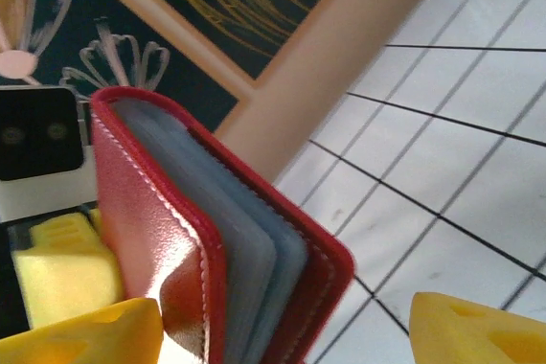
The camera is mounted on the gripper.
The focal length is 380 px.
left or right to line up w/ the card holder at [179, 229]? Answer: Left.
